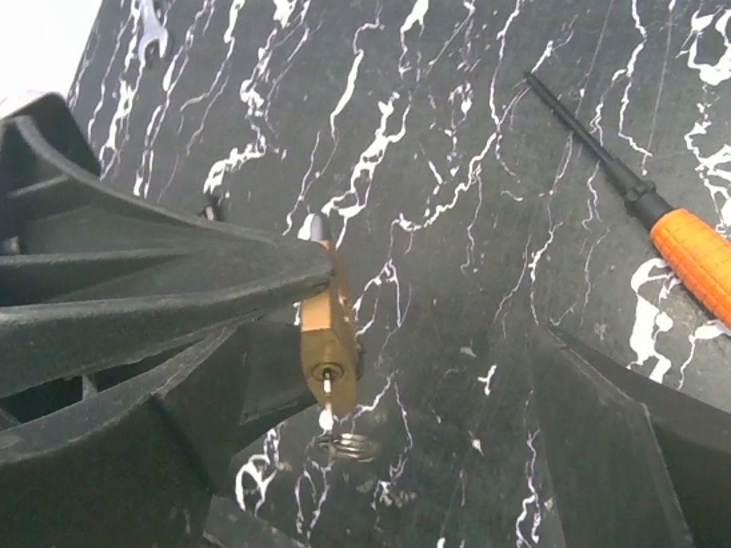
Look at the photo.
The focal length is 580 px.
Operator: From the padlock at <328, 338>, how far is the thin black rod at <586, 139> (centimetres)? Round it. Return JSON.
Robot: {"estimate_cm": 22}
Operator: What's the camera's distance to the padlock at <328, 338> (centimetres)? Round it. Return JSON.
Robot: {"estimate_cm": 14}
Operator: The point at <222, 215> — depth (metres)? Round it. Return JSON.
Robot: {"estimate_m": 0.44}
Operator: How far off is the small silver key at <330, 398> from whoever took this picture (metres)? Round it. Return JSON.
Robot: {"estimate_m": 0.15}
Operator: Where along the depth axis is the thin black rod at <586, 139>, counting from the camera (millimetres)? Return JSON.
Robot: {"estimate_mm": 296}
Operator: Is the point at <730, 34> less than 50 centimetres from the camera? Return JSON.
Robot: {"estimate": true}
